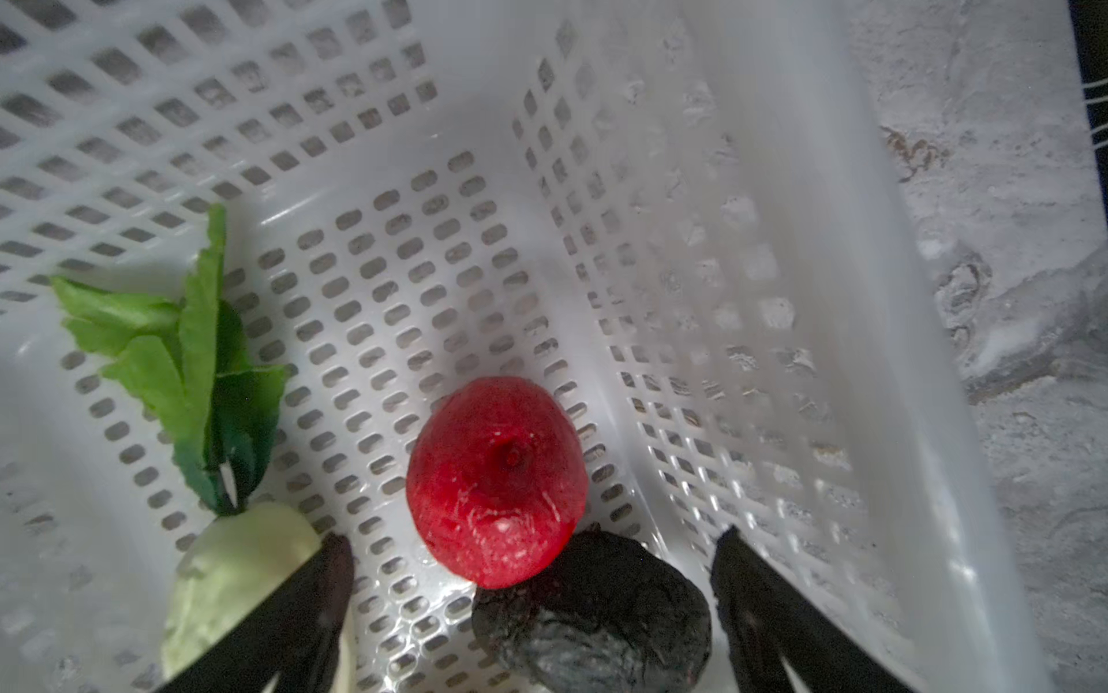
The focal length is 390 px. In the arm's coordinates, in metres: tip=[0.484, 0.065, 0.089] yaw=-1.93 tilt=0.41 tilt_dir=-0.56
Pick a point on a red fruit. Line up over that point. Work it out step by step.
Red fruit: pixel (498, 480)
Where the gripper would land: (526, 529)
Gap right in the picture: about -0.007 m
Gap up in the picture: about 0.012 m
Picture right, in the arm's axes = (cos(yaw), sin(yaw)) = (cos(-1.93), sin(-1.93)) = (-0.352, -0.936)
Picture up, in the arm's axes = (-sin(yaw), cos(yaw)) = (0.936, -0.352)
Move = gap right * picture right + gap up * picture up = -0.007 * (-0.352, -0.936) + 0.012 * (0.936, -0.352) = (0.014, 0.002) m
Goal = tip + move = (0.484, 0.065) + (0.014, 0.002) = (0.498, 0.067) m
Length of the move = sqrt(0.014^2 + 0.002^2) = 0.014 m
Lined up before the move (within 0.02 m)? 0.014 < 0.02, so yes
